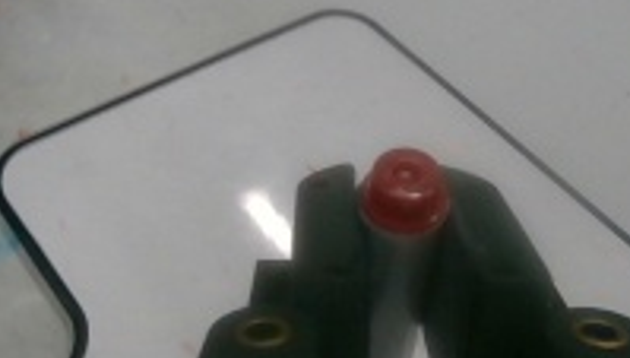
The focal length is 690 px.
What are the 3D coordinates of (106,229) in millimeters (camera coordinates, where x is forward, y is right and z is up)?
(212, -64, -16)

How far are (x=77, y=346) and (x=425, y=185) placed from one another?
0.132m

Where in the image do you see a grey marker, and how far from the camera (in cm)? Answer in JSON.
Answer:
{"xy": [394, 302], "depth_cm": 9.5}

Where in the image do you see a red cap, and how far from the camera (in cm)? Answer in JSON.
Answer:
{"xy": [400, 191], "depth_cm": 9.1}

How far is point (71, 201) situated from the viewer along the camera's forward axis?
217 millimetres

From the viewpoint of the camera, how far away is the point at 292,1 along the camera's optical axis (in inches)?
11.66

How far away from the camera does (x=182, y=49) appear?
10.63 inches

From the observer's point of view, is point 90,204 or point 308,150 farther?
point 308,150

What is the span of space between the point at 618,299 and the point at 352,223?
158 mm

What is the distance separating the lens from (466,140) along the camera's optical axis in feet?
0.829

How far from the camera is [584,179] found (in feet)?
0.823

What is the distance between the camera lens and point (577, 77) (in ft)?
0.943

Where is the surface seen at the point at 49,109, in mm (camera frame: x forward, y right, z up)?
(244, -93, 24)

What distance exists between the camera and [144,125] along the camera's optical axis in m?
0.240

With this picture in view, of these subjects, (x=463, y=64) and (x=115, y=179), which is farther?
(x=463, y=64)

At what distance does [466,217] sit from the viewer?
9.0 cm

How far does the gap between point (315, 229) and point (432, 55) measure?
21.0 centimetres

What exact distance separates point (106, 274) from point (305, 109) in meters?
0.094

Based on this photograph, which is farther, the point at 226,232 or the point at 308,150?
the point at 308,150

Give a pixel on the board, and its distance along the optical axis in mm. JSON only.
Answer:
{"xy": [188, 191], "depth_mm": 224}
